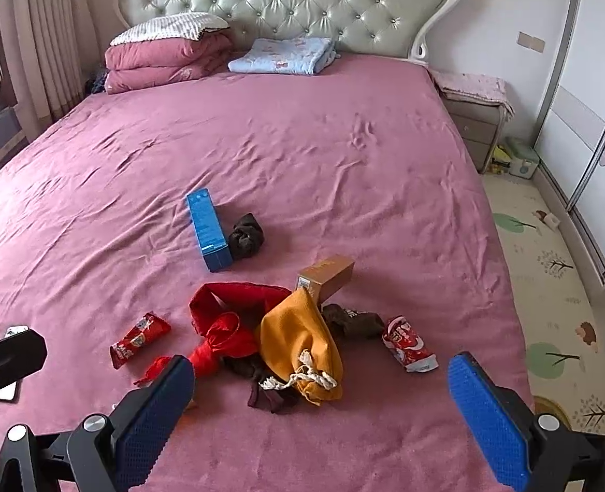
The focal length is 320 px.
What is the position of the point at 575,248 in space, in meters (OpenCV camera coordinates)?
(1.398, -0.016, 1.195)

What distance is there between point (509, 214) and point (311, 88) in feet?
3.850

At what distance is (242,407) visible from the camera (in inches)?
14.12

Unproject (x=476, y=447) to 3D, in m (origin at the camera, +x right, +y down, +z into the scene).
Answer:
(0.223, 0.258, 0.304)

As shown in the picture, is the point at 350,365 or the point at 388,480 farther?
the point at 350,365

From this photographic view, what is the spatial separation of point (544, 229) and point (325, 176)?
1.391 m

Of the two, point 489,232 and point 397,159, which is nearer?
point 489,232

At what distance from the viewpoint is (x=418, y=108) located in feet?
3.353

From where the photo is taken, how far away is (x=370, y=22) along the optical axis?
1.399m

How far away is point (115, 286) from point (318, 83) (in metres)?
1.098

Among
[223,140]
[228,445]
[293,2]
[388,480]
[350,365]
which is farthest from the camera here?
[293,2]

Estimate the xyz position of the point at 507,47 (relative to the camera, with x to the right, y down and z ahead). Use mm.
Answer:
(1213, -1246, 1355)

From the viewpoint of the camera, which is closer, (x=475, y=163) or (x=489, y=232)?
(x=489, y=232)

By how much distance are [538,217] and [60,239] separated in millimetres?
2048

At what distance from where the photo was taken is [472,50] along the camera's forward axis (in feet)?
4.754

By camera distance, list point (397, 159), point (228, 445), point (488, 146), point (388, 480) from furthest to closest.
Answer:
point (488, 146), point (397, 159), point (228, 445), point (388, 480)

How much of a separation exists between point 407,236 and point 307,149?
0.367 metres

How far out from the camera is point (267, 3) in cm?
141.3

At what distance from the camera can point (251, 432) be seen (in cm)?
33.5

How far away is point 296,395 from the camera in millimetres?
355

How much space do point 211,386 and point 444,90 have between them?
65.41 inches

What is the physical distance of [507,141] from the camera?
1.722 m

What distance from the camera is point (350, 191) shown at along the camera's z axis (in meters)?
0.658
